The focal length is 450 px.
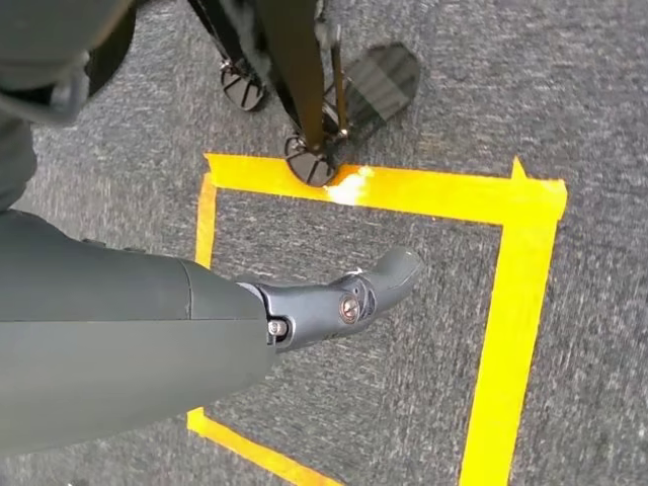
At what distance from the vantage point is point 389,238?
0.615 metres

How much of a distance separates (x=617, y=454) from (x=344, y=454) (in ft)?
1.112

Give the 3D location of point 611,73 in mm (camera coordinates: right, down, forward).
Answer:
(299, -177, 487)

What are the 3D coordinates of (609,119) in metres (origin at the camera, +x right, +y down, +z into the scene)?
(0.299, -0.130, 0.491)

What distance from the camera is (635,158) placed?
1.581 ft

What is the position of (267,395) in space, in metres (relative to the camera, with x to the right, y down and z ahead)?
(-0.092, 0.247, 0.729)

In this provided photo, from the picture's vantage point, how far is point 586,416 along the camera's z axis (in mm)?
519

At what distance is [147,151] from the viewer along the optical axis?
824mm

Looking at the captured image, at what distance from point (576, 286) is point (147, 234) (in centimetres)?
69.3

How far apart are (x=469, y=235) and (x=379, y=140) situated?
172 mm

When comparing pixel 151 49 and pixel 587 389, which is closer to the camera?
pixel 587 389

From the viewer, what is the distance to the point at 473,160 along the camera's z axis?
0.558m

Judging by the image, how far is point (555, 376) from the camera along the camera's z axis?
0.532 m

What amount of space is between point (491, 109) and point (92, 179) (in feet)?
2.529

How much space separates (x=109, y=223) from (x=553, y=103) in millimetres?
789

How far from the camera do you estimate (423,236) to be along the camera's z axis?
59.2 cm

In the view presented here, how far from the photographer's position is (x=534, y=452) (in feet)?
1.795

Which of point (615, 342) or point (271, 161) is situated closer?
point (615, 342)

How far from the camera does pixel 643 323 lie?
0.489 metres

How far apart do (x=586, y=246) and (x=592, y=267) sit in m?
0.024
